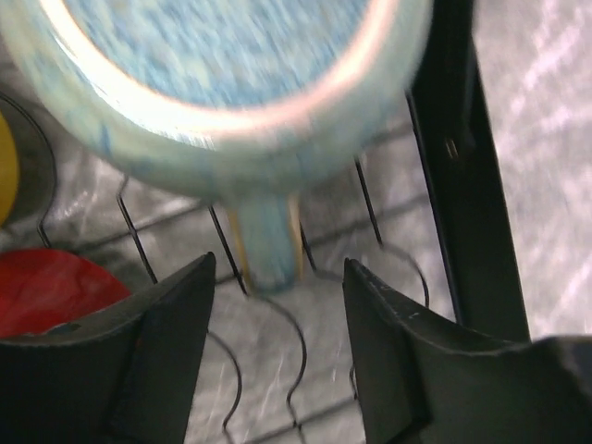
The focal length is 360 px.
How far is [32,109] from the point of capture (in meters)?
0.17

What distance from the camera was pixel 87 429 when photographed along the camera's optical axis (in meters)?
0.06

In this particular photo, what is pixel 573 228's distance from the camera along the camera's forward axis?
8.95 inches

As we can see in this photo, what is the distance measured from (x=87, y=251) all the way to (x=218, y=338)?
0.08 meters

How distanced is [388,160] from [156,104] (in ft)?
0.49

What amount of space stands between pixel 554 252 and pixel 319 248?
154mm

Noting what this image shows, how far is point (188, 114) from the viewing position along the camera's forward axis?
0.07 m

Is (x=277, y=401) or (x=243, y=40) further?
(x=277, y=401)

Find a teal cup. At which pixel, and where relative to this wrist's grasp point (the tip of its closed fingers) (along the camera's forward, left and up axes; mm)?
[214,83], offset (-76, 10, 46)

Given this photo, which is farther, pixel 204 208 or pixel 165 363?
pixel 204 208

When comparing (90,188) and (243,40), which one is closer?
(243,40)

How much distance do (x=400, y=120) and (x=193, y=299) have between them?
0.476 feet

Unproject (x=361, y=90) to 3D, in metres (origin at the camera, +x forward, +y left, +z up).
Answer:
(0.079, -0.015, 0.029)

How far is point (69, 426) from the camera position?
0.191 feet

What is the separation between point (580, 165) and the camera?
0.22 metres

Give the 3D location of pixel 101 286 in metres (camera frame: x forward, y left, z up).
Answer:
(0.151, 0.081, -0.026)

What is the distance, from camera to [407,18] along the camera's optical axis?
3.15 inches

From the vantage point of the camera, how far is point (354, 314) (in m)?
0.13
